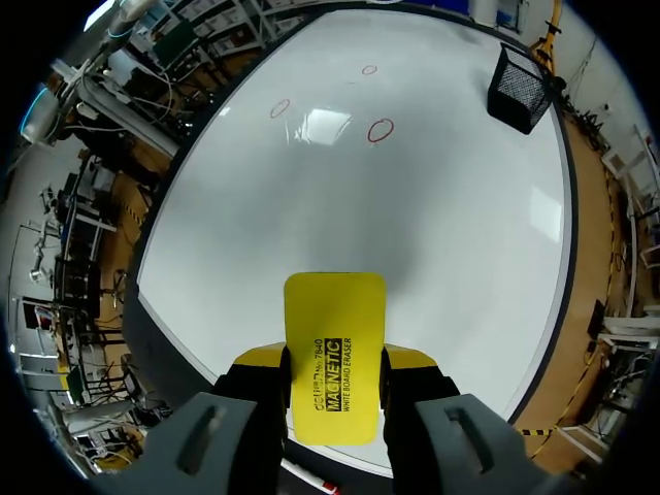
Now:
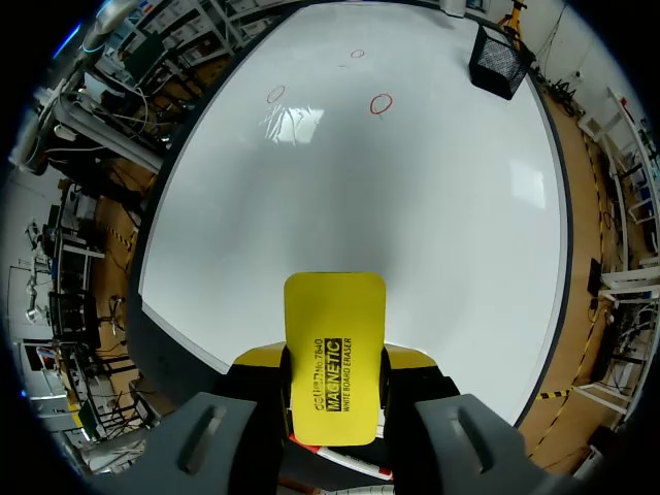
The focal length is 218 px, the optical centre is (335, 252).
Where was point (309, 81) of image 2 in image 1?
[315, 95]
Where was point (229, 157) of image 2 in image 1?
[227, 168]
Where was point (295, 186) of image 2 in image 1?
[279, 209]
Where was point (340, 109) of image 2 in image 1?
[339, 130]
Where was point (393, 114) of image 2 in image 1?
[392, 141]
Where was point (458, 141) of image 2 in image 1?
[459, 178]
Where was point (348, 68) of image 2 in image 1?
[357, 83]
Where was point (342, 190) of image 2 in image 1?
[323, 221]
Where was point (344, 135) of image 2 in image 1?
[336, 160]
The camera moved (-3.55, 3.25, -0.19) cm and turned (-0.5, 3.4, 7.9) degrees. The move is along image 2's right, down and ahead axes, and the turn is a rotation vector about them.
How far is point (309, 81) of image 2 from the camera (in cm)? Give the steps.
Match in image 1: (315, 95)
Lens distortion: too large to triangulate
Depth by eye ≈ 24.5 cm
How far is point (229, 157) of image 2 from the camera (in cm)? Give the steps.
Match in image 1: (227, 168)
Lens distortion: too large to triangulate
Depth by eye ≈ 24.7 cm
